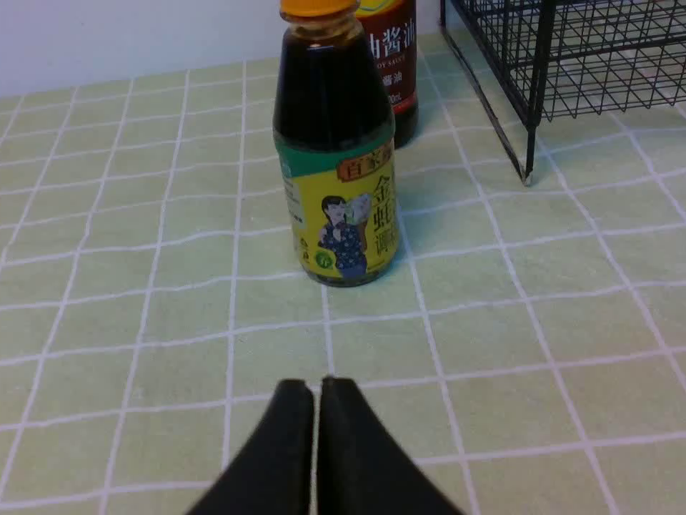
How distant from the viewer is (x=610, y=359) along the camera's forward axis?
29.9 cm

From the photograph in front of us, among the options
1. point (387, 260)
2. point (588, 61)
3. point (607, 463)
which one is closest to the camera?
point (607, 463)

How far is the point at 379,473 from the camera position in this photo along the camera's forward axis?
83 mm

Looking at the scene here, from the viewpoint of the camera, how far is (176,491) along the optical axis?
0.868 ft

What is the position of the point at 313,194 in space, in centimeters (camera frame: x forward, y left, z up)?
(30.4, 1.4, 3.0)

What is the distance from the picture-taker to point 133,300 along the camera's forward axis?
1.152ft

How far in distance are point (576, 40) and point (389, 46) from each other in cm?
20.5

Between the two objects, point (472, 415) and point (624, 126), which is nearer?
point (472, 415)

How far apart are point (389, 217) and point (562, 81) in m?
0.23

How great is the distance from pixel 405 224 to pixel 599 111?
0.17 meters

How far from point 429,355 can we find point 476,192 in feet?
0.43

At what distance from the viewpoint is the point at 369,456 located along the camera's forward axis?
0.285ft

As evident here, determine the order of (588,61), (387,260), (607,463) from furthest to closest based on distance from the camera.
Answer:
1. (588,61)
2. (387,260)
3. (607,463)

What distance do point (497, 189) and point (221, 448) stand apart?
0.740ft

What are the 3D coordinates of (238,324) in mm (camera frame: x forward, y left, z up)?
(332, 54, -35)

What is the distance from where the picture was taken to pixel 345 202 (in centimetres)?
30.4

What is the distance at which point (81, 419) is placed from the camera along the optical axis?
295mm

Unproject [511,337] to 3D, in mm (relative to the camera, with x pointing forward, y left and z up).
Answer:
(312, -80, -38)

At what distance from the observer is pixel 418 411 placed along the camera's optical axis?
11.21 inches

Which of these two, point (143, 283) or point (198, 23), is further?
point (198, 23)

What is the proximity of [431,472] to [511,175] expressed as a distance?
0.684 ft

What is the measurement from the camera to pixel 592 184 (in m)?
0.39

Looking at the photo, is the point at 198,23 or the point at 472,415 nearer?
the point at 472,415
